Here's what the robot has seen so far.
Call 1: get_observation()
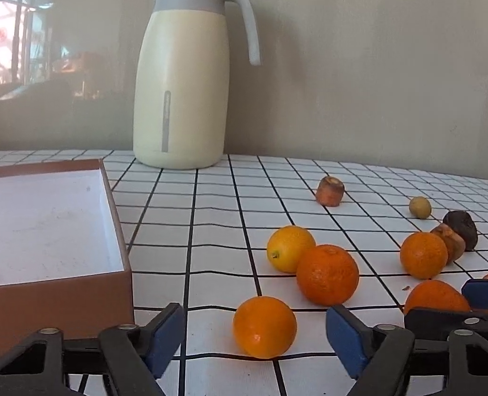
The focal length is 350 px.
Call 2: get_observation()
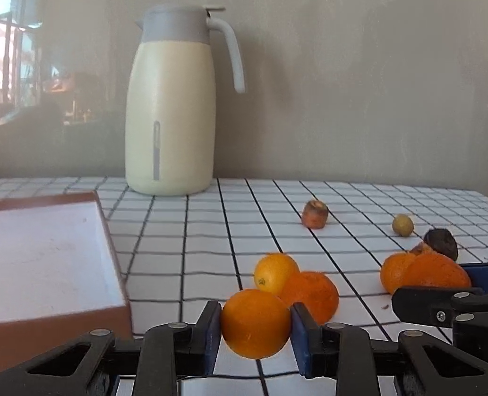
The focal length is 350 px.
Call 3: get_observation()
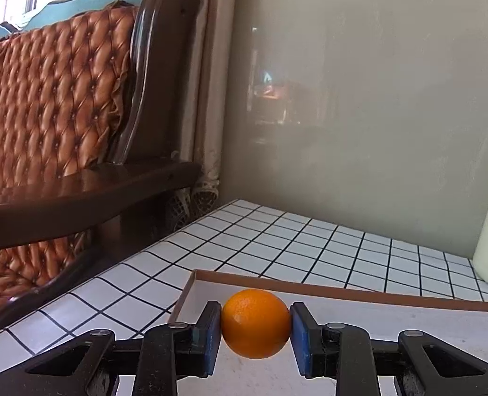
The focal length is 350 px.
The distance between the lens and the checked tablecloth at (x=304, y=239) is 508 mm.
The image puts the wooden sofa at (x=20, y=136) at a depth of 606 mm.
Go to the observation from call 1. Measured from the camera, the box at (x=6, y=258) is 217 mm away.
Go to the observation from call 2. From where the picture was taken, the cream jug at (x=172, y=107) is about 450 mm away.
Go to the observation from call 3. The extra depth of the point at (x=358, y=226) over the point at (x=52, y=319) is 340 mm.
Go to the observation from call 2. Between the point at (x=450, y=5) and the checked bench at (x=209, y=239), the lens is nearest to the checked bench at (x=209, y=239).
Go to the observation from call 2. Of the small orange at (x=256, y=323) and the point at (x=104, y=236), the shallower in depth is the small orange at (x=256, y=323).
